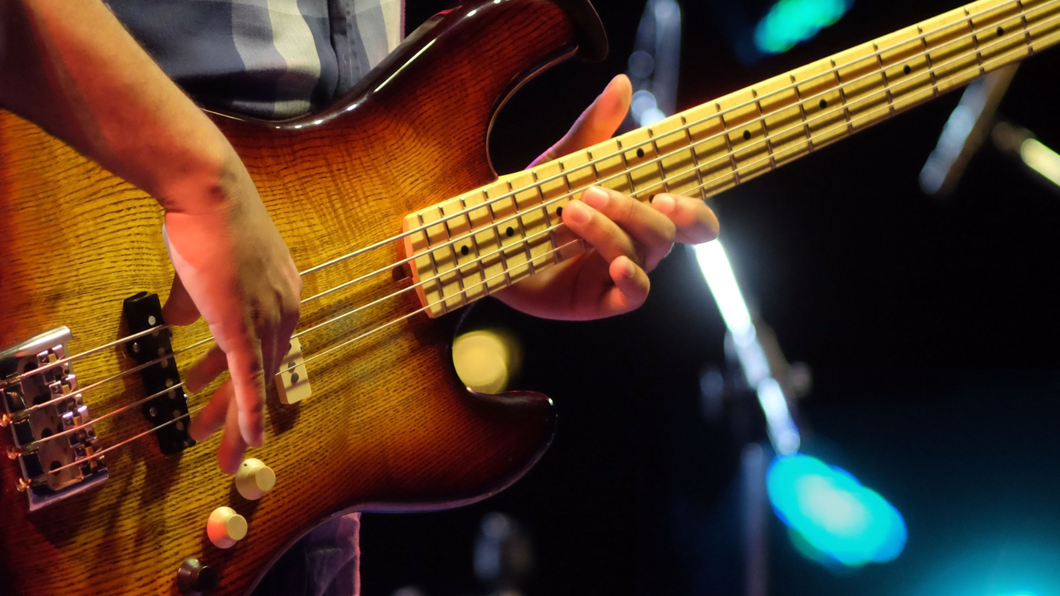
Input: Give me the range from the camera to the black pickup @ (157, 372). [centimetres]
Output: 40.9cm
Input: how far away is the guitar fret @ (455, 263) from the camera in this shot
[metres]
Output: 0.499m
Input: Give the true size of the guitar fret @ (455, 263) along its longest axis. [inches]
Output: 2.5in
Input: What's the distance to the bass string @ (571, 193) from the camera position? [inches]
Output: 20.8in
